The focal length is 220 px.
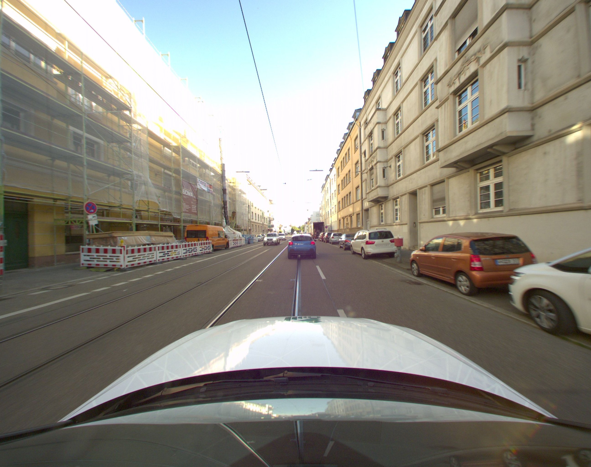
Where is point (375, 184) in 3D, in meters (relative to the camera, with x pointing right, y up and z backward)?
(6.81, 4.21, -19.80)

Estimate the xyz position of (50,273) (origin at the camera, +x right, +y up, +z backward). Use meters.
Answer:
(-10.22, -1.68, -9.09)

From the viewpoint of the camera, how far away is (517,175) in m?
7.75

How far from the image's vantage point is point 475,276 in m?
5.12

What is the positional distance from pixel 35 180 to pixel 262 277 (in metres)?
12.0

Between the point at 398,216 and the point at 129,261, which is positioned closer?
the point at 129,261

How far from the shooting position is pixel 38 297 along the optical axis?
5.98 m

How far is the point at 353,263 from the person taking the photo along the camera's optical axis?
1122 cm

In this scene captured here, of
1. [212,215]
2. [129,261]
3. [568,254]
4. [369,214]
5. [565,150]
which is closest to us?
[568,254]

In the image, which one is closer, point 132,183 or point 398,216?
point 132,183

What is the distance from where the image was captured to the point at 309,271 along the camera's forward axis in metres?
8.99

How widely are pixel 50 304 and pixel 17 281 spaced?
464 centimetres

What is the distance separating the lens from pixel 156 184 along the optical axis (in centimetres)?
1727

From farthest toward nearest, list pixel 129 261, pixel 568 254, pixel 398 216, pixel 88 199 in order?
1. pixel 398 216
2. pixel 88 199
3. pixel 129 261
4. pixel 568 254

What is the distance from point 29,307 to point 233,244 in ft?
74.3

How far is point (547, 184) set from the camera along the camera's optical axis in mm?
6806

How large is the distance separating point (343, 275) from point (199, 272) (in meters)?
5.79

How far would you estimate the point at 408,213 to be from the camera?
15.5 meters

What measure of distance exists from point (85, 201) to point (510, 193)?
19.5 m

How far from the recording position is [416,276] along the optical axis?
777cm

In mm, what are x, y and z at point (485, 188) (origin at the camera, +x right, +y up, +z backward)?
(8184, 1923, -9751)

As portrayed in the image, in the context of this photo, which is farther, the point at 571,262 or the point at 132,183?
the point at 132,183

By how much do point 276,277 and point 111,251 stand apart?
8.56 m
